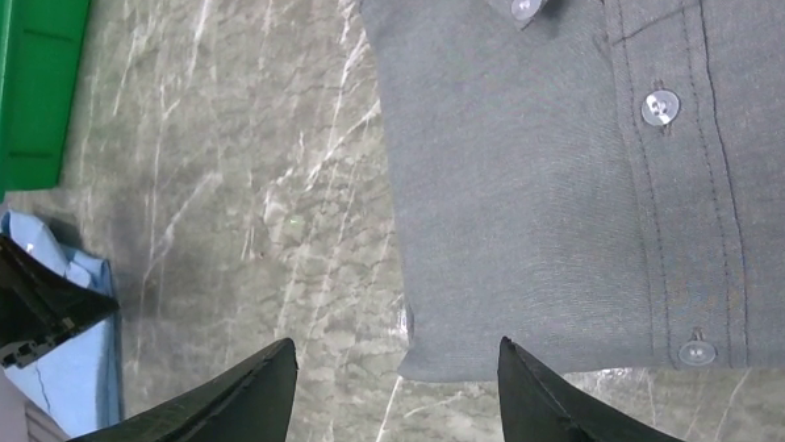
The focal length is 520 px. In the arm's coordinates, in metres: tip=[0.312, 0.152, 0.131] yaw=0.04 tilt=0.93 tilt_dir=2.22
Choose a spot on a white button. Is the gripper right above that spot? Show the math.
White button: at (660, 107)
Where the gripper would land: (523, 308)
Gap right in the picture ≈ 0.048 m
Gap up in the picture ≈ 0.076 m
Picture right, in the arm's axes = (cos(yaw), sin(yaw)) = (cos(0.04), sin(0.04)) = (0.999, 0.040)
Picture up, in the arm's axes = (-sin(yaw), cos(yaw)) = (-0.040, 0.999)
Move = gap right × picture right + gap up × picture up = 0.048 × (0.999, 0.040) + 0.076 × (-0.040, 0.999) = (0.045, 0.078) m
Goal = tip + move = (0.312, 0.152) + (0.045, 0.078) = (0.357, 0.230) m
Length of the move = √(0.045² + 0.078²) = 0.090 m
Lined up (within 0.02 m)? 0.090 ≥ 0.02, so no
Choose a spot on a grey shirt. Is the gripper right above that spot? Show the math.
Grey shirt: at (605, 138)
Where the gripper would land: (523, 308)
Gap right in the picture ≈ 0.029 m
Gap up in the picture ≈ 0.067 m
Picture right, in the arm's axes = (cos(yaw), sin(yaw)) = (cos(0.04), sin(0.04)) = (0.999, 0.040)
Picture up, in the arm's axes = (-sin(yaw), cos(yaw)) = (-0.040, 0.999)
Move = gap right × picture right + gap up × picture up = 0.029 × (0.999, 0.040) + 0.067 × (-0.040, 0.999) = (0.026, 0.068) m
Goal = tip + move = (0.312, 0.152) + (0.026, 0.068) = (0.338, 0.220) m
Length of the move = √(0.026² + 0.068²) = 0.073 m
Lined up (within 0.02 m)? 0.073 ≥ 0.02, so no
